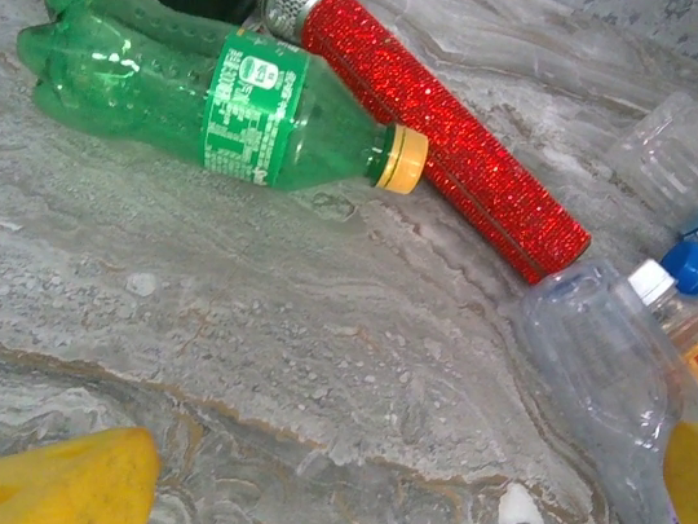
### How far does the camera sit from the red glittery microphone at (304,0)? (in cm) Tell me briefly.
Looking through the camera, the red glittery microphone at (304,0) is about 26.0 centimeters away.

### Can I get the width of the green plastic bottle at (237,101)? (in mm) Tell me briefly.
For the green plastic bottle at (237,101), the width is 56 millimeters.

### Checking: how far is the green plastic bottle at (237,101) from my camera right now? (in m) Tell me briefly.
The estimated depth of the green plastic bottle at (237,101) from the camera is 0.192 meters.

